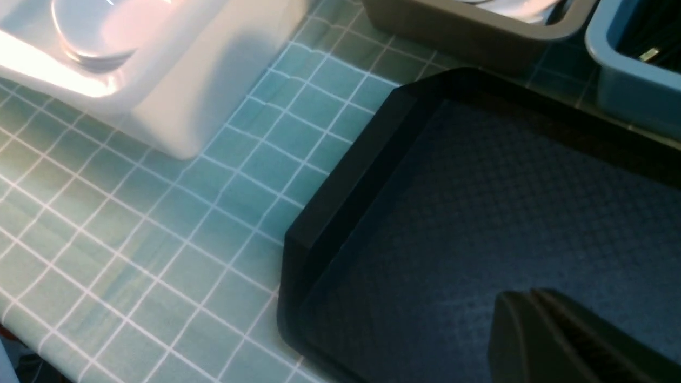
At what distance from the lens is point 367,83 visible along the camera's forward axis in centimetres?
49.7

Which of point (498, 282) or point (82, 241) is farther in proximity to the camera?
point (82, 241)

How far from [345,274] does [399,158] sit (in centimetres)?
11.8

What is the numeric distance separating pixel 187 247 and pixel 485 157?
27.7 centimetres

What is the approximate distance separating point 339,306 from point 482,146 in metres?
0.193

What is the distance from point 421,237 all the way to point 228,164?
19.7 cm

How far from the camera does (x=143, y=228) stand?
45.1 cm

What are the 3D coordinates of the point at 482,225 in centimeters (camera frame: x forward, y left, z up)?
(40.9, -11.9, -2.9)

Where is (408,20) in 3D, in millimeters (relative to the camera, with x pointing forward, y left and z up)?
(474, -65, 164)

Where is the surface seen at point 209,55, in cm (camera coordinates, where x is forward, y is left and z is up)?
(42.1, 11.1, 11.5)

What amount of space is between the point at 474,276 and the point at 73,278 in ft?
1.136

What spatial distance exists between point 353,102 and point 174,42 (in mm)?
185

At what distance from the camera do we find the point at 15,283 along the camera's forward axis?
0.441 m

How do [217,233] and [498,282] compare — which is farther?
[217,233]

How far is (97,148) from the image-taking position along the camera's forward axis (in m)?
0.503

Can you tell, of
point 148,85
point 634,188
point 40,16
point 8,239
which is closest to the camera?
point 148,85

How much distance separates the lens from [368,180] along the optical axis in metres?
0.420

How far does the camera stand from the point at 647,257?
37.9 cm

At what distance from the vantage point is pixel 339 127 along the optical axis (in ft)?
1.565

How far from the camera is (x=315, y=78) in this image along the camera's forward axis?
50.9 centimetres

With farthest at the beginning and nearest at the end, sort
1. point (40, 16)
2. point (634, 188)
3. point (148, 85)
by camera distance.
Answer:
point (40, 16) → point (634, 188) → point (148, 85)

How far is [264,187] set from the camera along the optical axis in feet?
1.495
